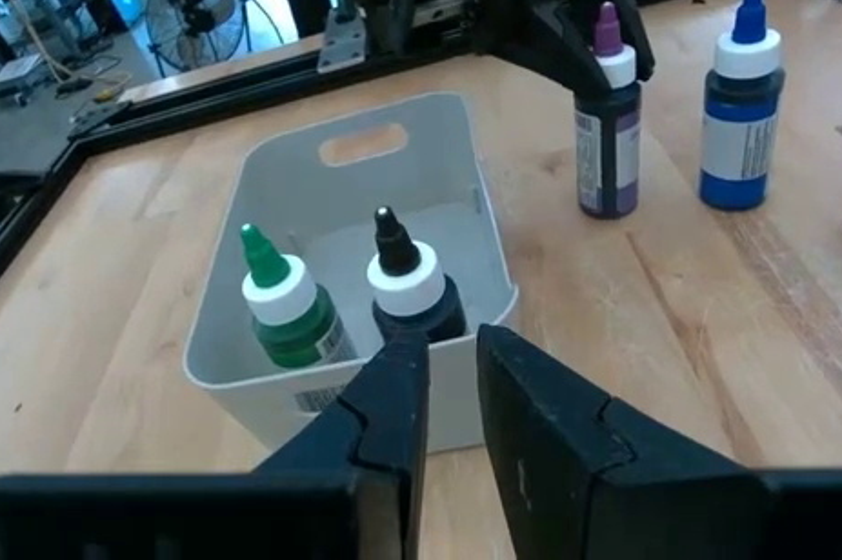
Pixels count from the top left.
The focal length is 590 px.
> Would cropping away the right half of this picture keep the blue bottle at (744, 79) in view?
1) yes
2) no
2
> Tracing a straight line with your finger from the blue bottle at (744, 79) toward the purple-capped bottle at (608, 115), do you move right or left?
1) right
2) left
2
